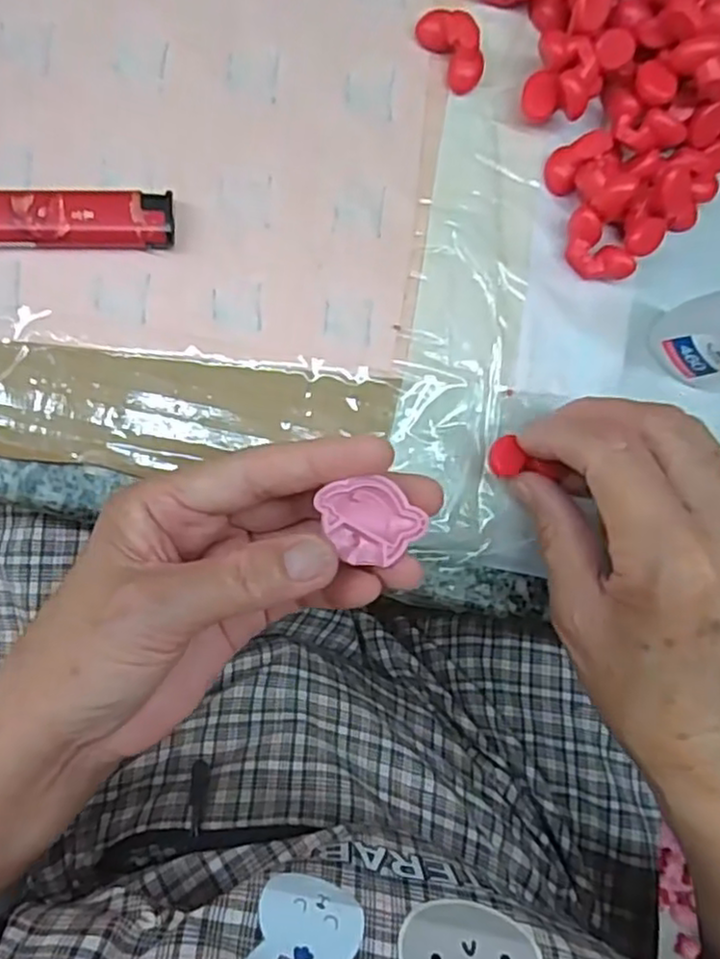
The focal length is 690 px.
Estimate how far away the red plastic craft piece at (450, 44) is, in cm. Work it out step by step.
Opposite edges: (428, 11), (477, 85)
Actual size: about 3.4 cm
Size in the image = sqrt((477 - 428)^2 + (85 - 11)^2) = 89 px
Depth = focal length * actual size / size in the image = 690 * 3.4 / 89 = 26.4 cm
